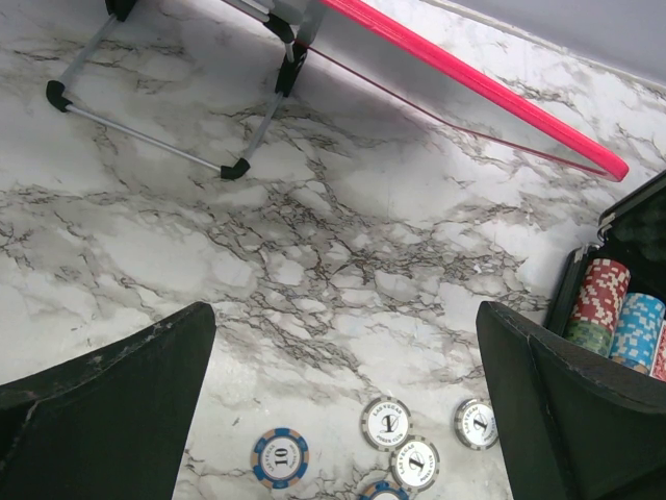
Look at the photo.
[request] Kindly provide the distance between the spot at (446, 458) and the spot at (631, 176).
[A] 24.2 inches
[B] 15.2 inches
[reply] B
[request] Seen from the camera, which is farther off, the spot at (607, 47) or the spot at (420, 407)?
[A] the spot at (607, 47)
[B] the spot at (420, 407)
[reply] A
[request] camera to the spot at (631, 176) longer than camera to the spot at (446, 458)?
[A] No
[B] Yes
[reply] B
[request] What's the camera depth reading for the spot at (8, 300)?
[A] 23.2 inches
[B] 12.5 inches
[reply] B
